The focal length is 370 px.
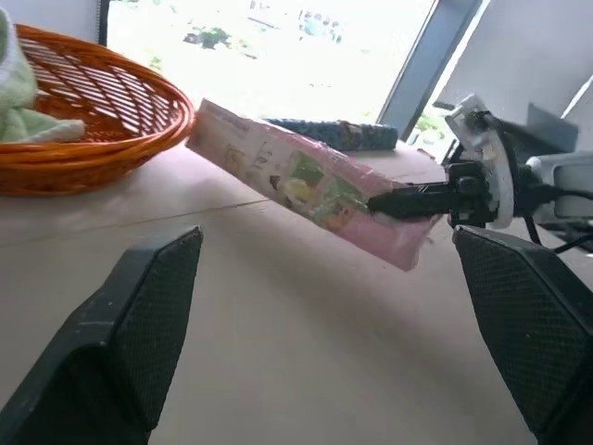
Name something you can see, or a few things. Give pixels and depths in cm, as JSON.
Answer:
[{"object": "box", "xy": [306, 186], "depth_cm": 35.9}]

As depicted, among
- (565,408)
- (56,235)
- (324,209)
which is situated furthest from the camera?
(324,209)

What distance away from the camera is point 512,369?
74 millimetres

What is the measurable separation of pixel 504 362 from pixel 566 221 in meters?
0.259

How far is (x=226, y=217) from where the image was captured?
375mm

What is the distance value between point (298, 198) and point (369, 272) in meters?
0.105

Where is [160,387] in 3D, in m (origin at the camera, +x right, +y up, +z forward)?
(-0.027, -0.033, 0.071)

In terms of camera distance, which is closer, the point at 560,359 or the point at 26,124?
the point at 560,359

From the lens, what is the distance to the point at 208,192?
397mm

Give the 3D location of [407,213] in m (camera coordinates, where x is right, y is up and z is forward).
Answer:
(0.094, 0.007, 0.316)

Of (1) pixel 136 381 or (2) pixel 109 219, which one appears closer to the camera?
(1) pixel 136 381

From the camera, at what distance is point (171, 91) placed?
1.315 feet

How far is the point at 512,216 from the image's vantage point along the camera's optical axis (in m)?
0.276

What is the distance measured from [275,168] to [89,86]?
234mm

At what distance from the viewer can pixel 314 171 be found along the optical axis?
354 millimetres

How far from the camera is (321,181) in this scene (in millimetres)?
353

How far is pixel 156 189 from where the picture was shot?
14.28 inches

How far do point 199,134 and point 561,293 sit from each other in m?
0.394
